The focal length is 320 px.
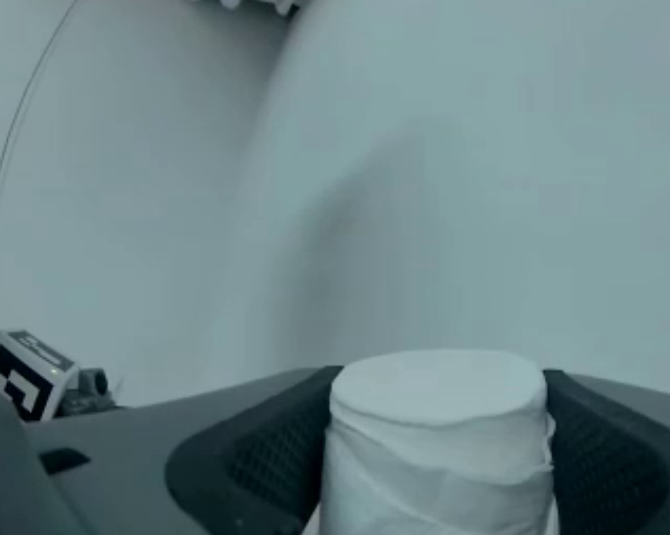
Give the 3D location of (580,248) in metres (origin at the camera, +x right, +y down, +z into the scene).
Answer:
(0.103, -0.005, 0.109)

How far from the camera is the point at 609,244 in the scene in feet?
0.32

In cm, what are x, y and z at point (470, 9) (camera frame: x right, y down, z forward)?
(9.9, -21.3, 19.4)

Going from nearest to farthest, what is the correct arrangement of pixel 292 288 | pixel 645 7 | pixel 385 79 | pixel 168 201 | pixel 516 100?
pixel 645 7 → pixel 516 100 → pixel 385 79 → pixel 292 288 → pixel 168 201

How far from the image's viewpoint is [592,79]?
102 mm

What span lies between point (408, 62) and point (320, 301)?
0.851 feet

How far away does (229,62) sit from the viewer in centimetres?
124.2

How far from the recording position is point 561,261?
0.12 metres

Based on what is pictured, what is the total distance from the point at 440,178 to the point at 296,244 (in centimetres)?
27.0

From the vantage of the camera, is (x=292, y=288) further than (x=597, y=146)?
Yes

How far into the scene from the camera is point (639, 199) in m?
0.09

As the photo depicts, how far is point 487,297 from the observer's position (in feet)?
0.51

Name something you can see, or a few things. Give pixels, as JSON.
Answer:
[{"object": "roll", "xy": [440, 523]}]

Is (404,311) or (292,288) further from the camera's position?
(292,288)

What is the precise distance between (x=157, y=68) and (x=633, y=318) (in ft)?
5.05

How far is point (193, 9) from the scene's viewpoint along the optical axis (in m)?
1.20

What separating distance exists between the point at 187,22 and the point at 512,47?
158.6cm

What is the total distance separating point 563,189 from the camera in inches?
4.63
